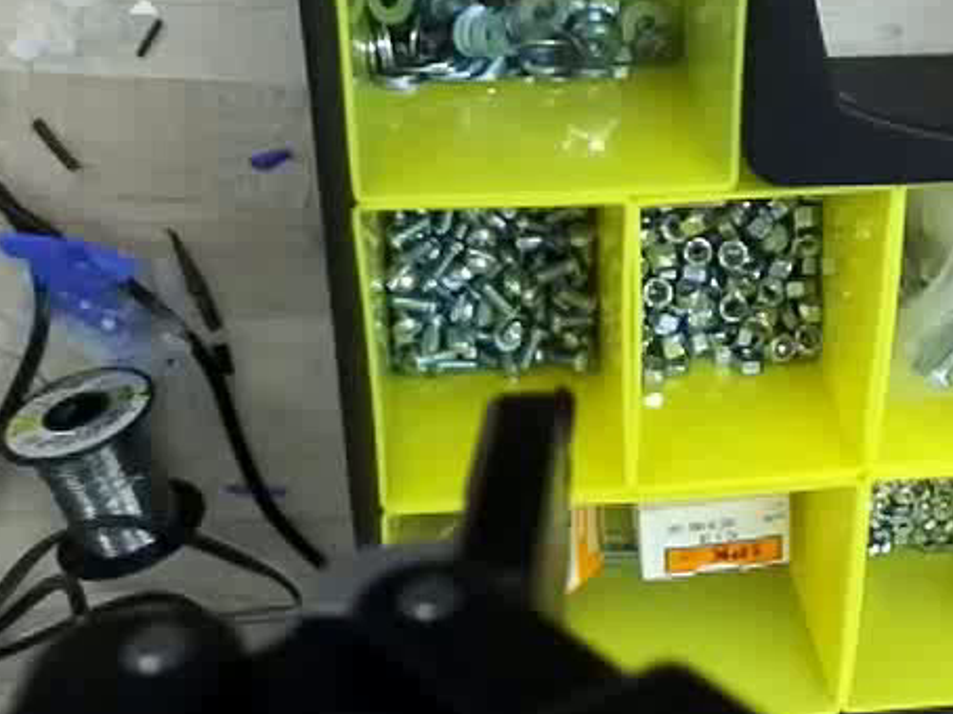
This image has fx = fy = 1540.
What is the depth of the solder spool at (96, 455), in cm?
55.5
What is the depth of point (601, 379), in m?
0.558
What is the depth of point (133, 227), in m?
0.540
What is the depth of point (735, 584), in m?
0.619
